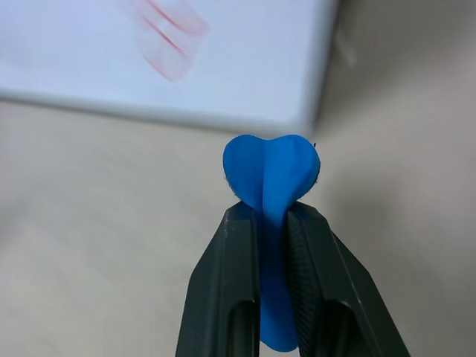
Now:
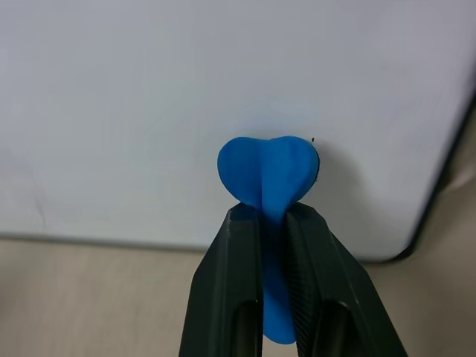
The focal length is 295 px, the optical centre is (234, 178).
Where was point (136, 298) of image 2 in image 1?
[101, 155]
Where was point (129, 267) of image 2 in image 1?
[98, 132]
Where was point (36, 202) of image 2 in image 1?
[23, 63]
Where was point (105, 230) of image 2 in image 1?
[82, 98]
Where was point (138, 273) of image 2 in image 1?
[105, 137]
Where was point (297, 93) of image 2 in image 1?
out of view
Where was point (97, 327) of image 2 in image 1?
[67, 173]
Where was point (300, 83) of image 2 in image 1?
out of view
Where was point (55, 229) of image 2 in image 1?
[38, 94]
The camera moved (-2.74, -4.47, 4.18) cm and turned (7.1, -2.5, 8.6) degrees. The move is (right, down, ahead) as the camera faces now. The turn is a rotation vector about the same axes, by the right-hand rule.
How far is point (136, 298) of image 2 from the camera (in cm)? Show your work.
Match in image 1: (101, 155)
Lens distortion: small
Corrected for the turn = (101, 155) rotated by (-7.1, 2.5, -8.6) degrees = (117, 210)
Shift in y = 210 - 298 = -88 px
Pixels from centre = 210 - 178 = 32 px
Depth = (focal length × move down - pixels from centre × move ahead) / shift = (295 × (-4.47) - 32 × 4.18) / (-88) = (-1318.65 - 133.76) / (-88) = -1452.41 / (-88) = 16.5 cm
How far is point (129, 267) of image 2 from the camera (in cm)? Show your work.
Match in image 1: (98, 132)
Lens distortion: small
Corrected for the turn = (98, 132) rotated by (-7.1, 2.5, -8.6) degrees = (112, 189)
Shift in y = 189 - 267 = -78 px
Pixels from centre = 189 - 178 = 11 px
Depth = (focal length × move down - pixels from centre × move ahead) / shift = (295 × (-4.47) - 11 × 4.18) / (-78) = (-1318.65 - 45.98) / (-78) = -1364.63 / (-78) = 17.5 cm
